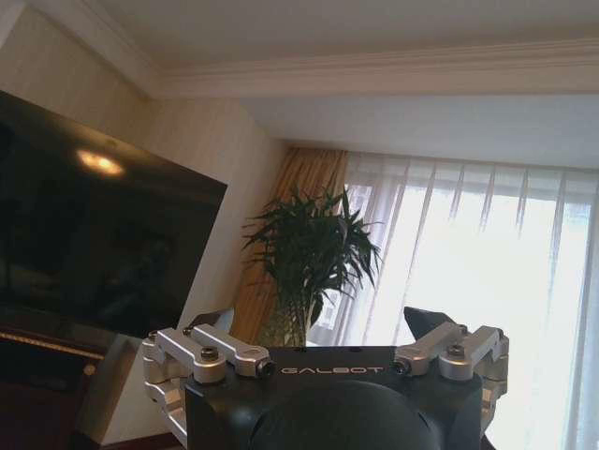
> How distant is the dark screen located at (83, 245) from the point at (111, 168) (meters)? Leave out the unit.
0.41
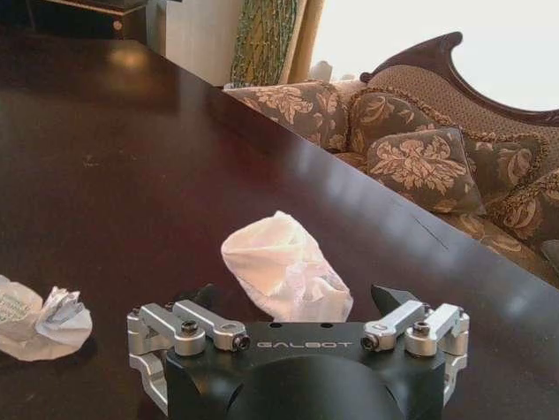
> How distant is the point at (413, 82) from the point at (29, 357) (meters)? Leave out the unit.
1.54
